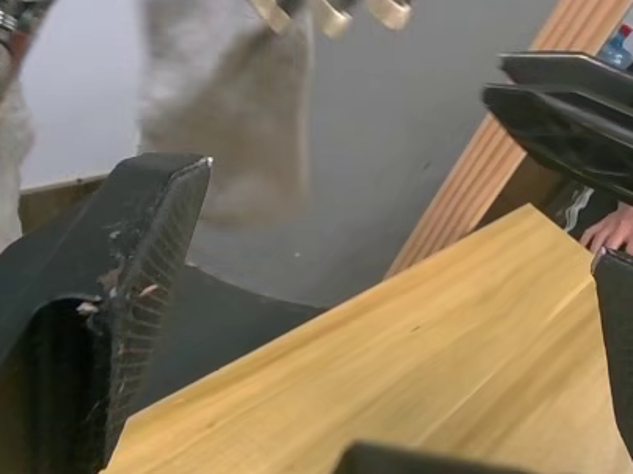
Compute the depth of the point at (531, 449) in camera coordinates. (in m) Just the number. 0.408
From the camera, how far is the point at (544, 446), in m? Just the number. 0.411
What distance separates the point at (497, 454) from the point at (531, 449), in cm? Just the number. 2.7
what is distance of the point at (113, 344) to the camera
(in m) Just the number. 0.065
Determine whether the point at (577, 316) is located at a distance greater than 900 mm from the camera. No
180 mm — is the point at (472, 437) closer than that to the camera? No
